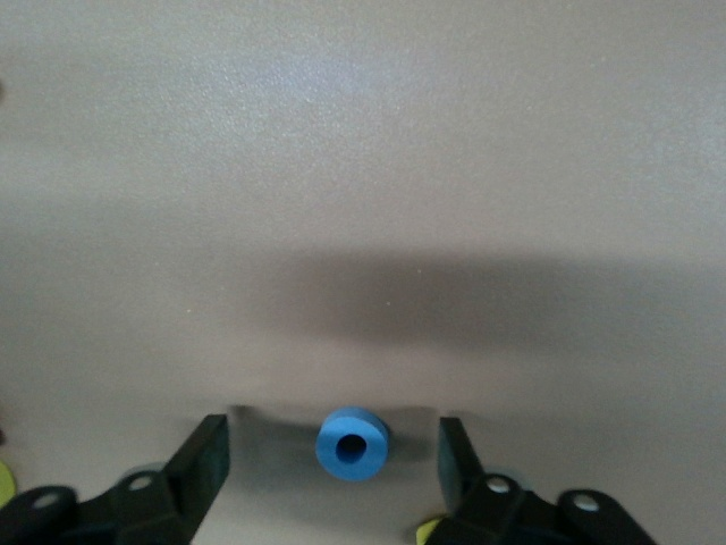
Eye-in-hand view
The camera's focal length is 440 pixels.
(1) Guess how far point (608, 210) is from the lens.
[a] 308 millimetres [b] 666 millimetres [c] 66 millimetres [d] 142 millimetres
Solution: [d]
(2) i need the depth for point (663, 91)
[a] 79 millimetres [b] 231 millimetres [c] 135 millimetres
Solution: [c]
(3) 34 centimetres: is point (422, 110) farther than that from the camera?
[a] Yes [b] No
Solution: [b]
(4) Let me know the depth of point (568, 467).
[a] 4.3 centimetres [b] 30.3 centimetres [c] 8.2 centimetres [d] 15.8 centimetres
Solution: [d]
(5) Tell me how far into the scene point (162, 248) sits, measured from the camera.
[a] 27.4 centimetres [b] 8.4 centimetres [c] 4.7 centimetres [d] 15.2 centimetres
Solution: [d]
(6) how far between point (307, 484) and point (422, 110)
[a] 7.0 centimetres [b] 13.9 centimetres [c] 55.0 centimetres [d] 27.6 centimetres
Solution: [b]
